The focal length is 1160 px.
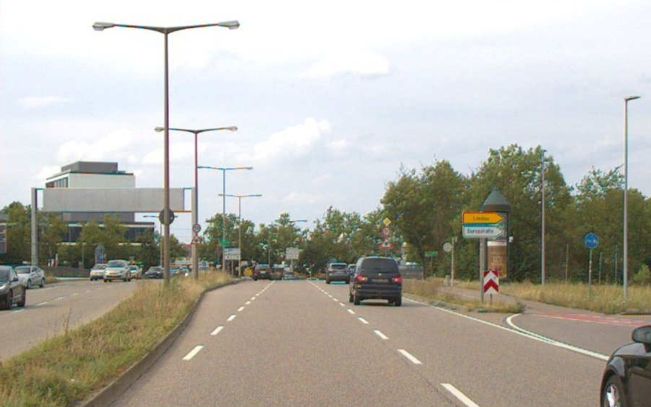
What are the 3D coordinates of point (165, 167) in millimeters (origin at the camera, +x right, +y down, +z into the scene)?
(-6177, -1314, 44786)

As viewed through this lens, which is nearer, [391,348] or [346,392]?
[346,392]

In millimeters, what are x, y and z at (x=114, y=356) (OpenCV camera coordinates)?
(-2674, 1846, 14594)

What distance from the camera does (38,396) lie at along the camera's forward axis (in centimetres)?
942

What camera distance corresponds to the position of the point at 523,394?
13500 mm

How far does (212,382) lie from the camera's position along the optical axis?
14364mm

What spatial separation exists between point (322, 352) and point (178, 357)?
8.52 ft

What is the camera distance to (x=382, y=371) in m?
16.1

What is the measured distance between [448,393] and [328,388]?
1440 millimetres

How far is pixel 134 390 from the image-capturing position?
43.3 feet

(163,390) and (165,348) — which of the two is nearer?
(163,390)

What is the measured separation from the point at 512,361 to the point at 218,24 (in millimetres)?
29334

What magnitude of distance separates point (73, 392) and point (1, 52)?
2947 millimetres

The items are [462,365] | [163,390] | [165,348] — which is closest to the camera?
[163,390]

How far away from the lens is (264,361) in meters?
17.3

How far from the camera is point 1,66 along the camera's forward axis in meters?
10.2

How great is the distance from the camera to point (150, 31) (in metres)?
45.1

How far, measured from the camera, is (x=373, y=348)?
20294 millimetres

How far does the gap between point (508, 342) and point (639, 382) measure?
45.6 ft

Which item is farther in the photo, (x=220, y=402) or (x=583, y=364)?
(x=583, y=364)

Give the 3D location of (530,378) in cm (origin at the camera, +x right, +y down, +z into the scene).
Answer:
(274, 223, 1555)

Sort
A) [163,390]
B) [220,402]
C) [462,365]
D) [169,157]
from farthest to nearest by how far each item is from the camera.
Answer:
[169,157], [462,365], [163,390], [220,402]

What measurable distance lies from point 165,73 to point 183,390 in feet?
107
